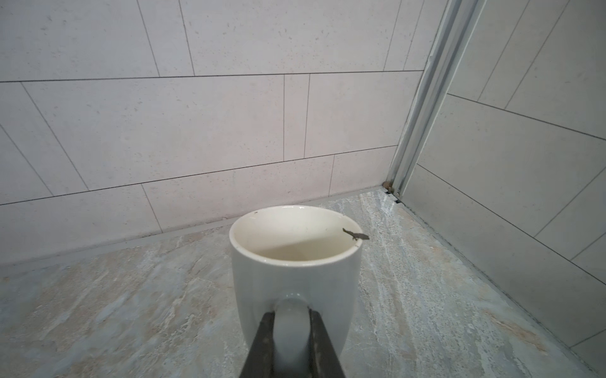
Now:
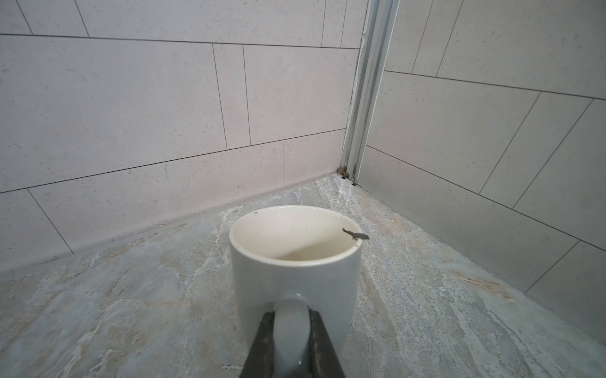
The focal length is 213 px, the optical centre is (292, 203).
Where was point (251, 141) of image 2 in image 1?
[305, 154]
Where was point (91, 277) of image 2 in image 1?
[177, 256]
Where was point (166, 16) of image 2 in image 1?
[251, 56]
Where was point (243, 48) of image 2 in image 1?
[310, 77]
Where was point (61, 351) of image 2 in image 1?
[161, 308]
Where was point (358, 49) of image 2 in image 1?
[421, 71]
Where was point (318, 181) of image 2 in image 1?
[362, 195]
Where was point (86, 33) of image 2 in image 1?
[193, 73]
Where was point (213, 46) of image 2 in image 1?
[284, 77]
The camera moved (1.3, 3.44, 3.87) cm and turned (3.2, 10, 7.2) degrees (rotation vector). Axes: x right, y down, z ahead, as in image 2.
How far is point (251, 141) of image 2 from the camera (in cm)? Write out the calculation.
Match in image 1: (305, 154)
Lens distortion: small
Corrected for the turn = (305, 154) rotated by (-3.2, -10, -7.2) degrees = (262, 167)
Shift in y = 167 - 141 = 26 px
Pixels from centre = 167 - 203 = -36 px
Depth = (focal length * move down - pixels from centre * move ahead) / shift = (213 * 3.44 - (-36) * 3.87) / 26 = (732.72 - (-139.32)) / 26 = 872.04 / 26 = 33.5 cm
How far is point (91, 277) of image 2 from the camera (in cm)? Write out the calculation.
Match in image 1: (177, 256)
Lens distortion: small
Corrected for the turn = (177, 256) rotated by (-3.2, -10, -7.2) degrees = (130, 295)
Shift in x = 130 - 91 = 39 px
Pixels from centre = 130 - 292 = -162 px
Depth = (focal length * move right - pixels from centre * move ahead) / shift = (213 * 1.3 - (-162) * 3.87) / 39 = (276.9 - (-626.94)) / 39 = 903.84 / 39 = 23.2 cm
